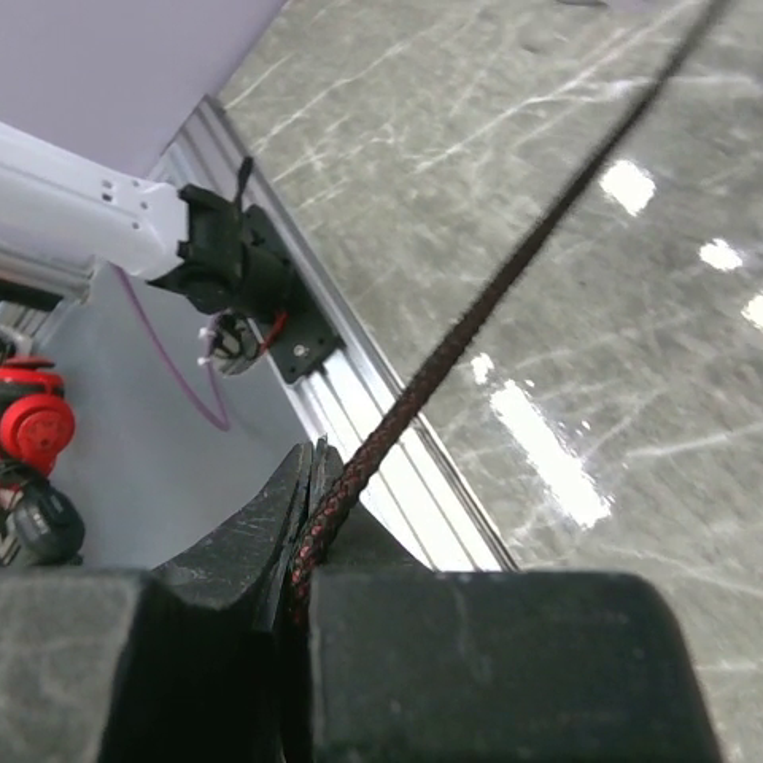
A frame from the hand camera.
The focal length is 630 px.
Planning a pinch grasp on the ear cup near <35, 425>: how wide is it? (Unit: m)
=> ~0.082 m
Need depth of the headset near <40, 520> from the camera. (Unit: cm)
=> ~70.2 cm
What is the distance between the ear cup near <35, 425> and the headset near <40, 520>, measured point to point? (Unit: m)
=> ~0.115 m
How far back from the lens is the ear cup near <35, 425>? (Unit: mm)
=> ~744 mm
